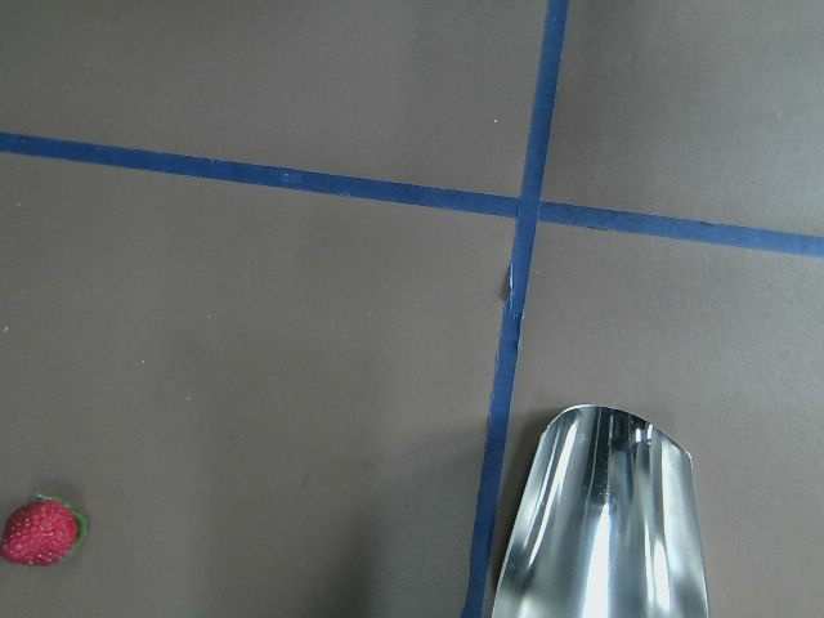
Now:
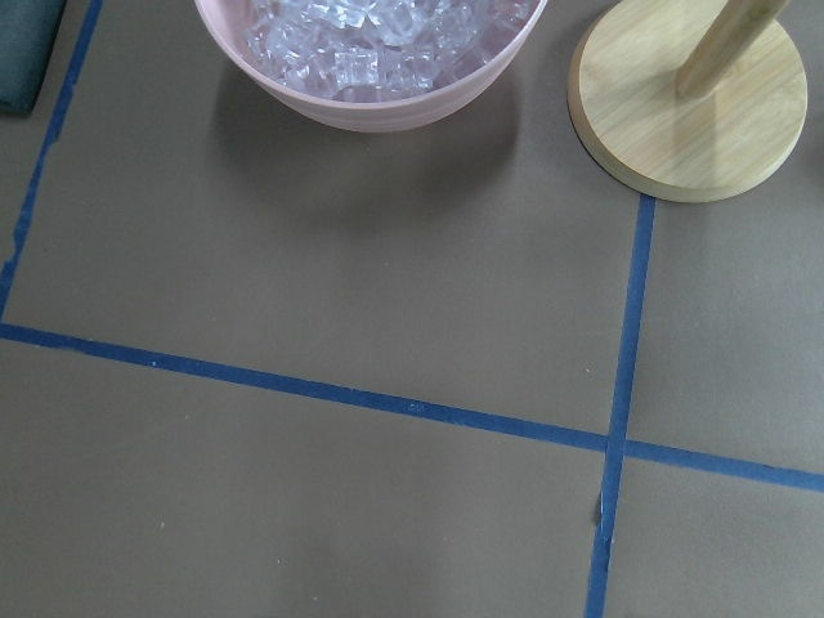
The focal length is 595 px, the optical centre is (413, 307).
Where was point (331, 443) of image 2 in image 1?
[193, 225]
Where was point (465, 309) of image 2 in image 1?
[345, 53]
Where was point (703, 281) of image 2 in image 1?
[639, 2]
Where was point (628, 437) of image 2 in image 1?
[544, 198]
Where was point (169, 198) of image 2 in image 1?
out of view
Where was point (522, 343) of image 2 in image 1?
[416, 92]
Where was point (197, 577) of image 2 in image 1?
[53, 383]
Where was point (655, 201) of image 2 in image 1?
out of view
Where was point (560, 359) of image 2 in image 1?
[463, 110]
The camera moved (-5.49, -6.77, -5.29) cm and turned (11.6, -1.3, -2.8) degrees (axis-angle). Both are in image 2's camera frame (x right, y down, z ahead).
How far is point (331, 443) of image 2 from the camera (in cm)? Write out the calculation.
In image 1: (193, 225)
Lens distortion: small
Corrected for the turn = (193, 225) rotated by (-11.6, 1.3, 2.8) degrees = (211, 336)
Disparity in x = 211 - 331 = -120 px
Pixels from centre = 211 - 413 = -202 px
Depth = (focal length * move right - pixels from centre * move ahead) / disparity = (595 * (-5.49) - (-202) * (-5.29)) / (-120) = (-3266.55 - 1068.58) / (-120) = -4335.13 / (-120) = 36.1 cm
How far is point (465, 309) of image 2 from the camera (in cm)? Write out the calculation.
In image 1: (345, 53)
Lens distortion: small
Corrected for the turn = (345, 53) rotated by (-11.6, 1.3, 2.8) degrees = (371, 184)
Disparity in y = 184 - 309 = -125 px
Pixels from centre = 184 - 307 = -123 px
Depth = (focal length * move down - pixels from centre * move ahead) / disparity = (595 * (-6.77) - (-123) * (-5.29)) / (-125) = (-4028.15 - 650.67) / (-125) = -4678.82 / (-125) = 37.4 cm
